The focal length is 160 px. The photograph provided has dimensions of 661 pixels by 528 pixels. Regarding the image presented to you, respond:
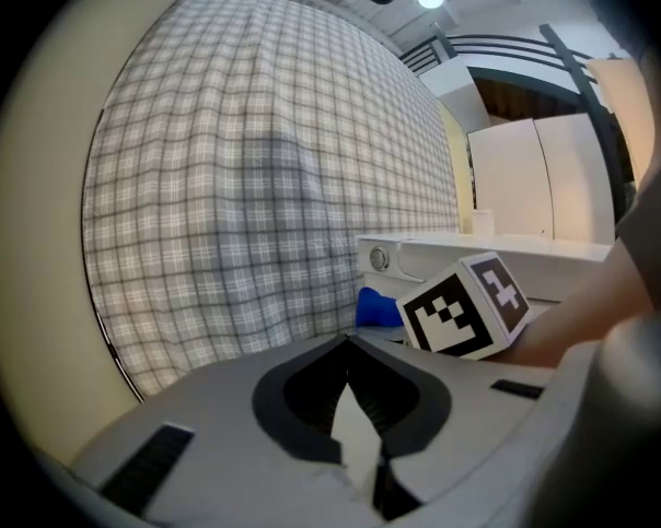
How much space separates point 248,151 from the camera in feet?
1.080

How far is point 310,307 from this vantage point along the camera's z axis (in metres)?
0.453

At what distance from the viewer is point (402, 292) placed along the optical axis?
266 millimetres

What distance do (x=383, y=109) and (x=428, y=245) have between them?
0.723 m

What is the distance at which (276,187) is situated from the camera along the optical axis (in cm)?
36.9

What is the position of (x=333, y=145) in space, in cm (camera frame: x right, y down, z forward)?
(0.5, -35.8, 43.2)

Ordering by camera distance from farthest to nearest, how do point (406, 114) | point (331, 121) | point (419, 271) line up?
point (406, 114)
point (331, 121)
point (419, 271)

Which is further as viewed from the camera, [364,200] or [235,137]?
[364,200]

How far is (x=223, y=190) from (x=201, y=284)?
215 mm

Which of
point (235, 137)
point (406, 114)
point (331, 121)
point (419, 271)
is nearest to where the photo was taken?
point (419, 271)

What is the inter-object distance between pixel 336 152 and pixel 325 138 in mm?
54

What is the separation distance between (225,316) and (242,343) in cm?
7.9

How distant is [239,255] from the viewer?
349 mm

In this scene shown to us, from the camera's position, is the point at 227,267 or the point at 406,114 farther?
the point at 406,114

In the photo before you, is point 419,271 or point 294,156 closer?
point 419,271

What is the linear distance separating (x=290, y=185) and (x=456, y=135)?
6.023ft

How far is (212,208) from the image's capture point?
0.995 ft

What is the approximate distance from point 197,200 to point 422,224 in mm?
878

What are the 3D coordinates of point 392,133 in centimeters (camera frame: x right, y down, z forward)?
(26.3, -56.3, 56.7)

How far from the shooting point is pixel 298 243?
41.3cm

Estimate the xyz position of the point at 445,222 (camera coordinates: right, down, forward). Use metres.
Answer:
(0.741, -0.264, 0.904)

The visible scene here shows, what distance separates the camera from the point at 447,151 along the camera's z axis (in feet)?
2.998

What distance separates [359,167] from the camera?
0.488 m
